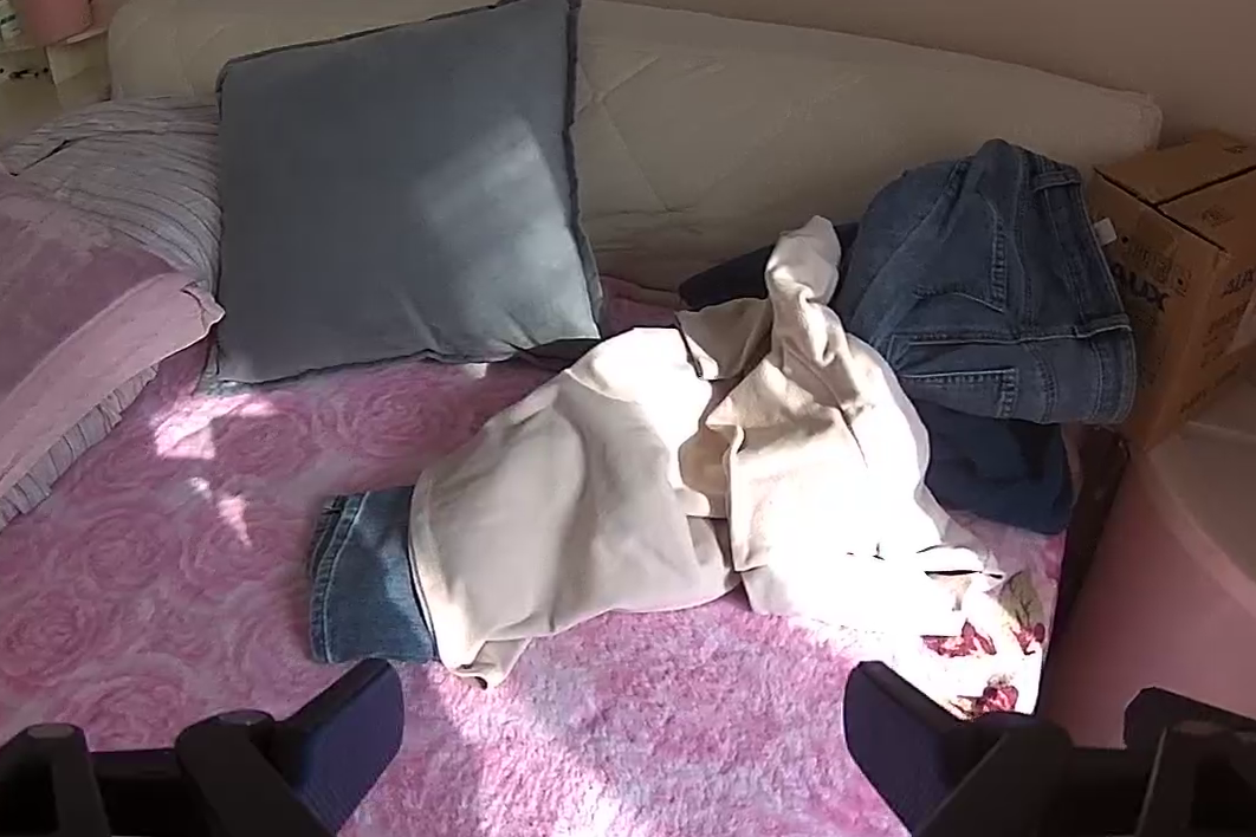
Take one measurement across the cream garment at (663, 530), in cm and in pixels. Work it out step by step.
Actual span ≈ 39.3 cm
Opposite edges: (435, 640), (912, 411)
Apparent span = √((912 - 435)² + (640 - 411)²) = 529 px
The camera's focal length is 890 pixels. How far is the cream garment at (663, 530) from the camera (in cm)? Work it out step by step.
Distance = focal length × actual span / apparent span = 890 × 39.3 / 529 = 66.1 cm
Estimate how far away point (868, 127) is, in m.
0.813
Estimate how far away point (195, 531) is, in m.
0.734
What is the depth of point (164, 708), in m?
0.605
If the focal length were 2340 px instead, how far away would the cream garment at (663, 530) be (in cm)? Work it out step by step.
Distance = focal length × actual span / apparent span = 2340 × 39.3 / 529 = 173.8 cm
